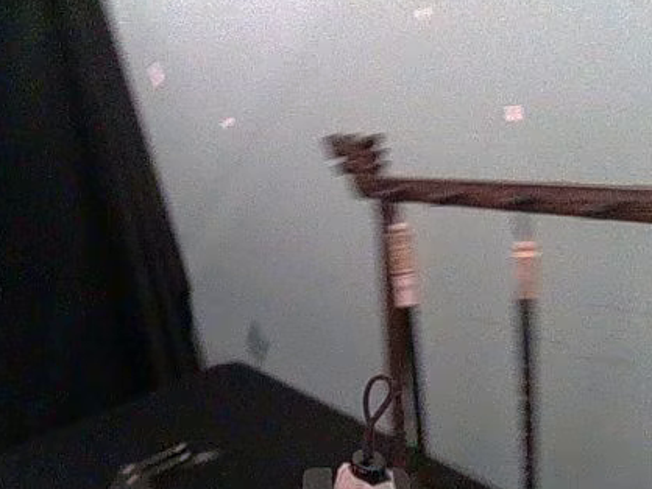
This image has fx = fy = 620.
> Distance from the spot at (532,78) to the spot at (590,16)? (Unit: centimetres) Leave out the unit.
6
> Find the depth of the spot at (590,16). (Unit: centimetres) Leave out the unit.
41
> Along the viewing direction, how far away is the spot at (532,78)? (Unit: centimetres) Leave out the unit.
45
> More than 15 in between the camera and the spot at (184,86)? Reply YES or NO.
YES
